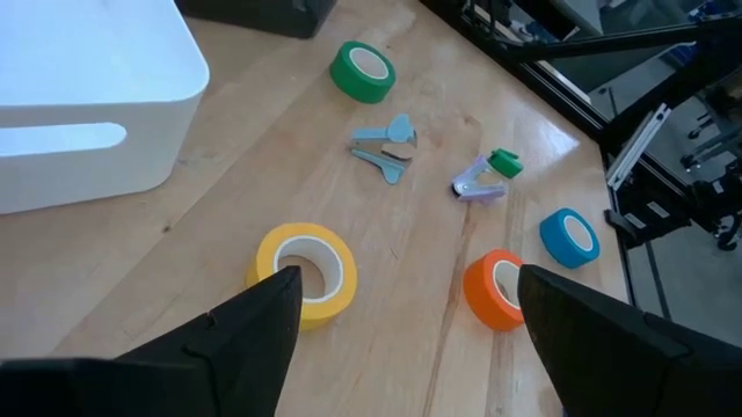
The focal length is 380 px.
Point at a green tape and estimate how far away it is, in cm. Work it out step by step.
Location: (362, 70)
Edges: (338, 56), (389, 90)
Size in the image = √((389 - 338)² + (90 - 56)²) = 61 px
True size ≈ 5.8 cm
Distance from the camera = focal length · true size / size in the image = 380 · 5.8 / 61 = 36.1 cm
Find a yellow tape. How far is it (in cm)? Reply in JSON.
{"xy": [299, 239], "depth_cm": 22.5}
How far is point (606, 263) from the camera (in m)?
0.442
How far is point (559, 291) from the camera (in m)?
0.086
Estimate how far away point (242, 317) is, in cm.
7.3
